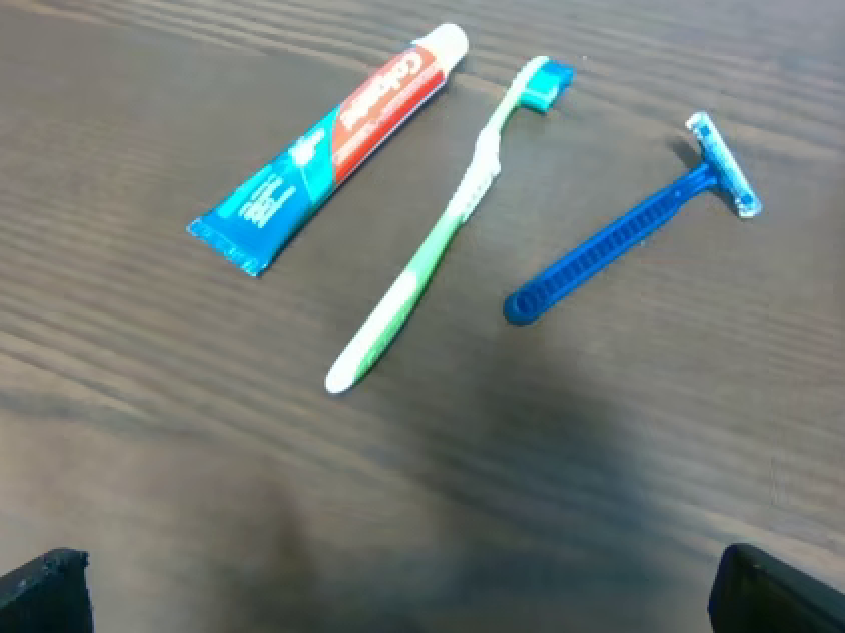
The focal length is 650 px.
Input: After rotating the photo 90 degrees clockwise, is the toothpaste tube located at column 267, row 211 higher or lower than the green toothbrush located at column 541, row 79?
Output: Higher
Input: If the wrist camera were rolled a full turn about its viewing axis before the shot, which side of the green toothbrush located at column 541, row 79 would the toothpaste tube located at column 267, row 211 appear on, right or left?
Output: Left
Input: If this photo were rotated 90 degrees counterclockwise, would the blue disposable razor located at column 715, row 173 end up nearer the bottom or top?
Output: Top
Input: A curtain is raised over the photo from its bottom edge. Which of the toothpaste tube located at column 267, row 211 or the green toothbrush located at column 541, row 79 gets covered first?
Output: The toothpaste tube
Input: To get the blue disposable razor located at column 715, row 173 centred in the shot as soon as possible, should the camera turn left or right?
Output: Right
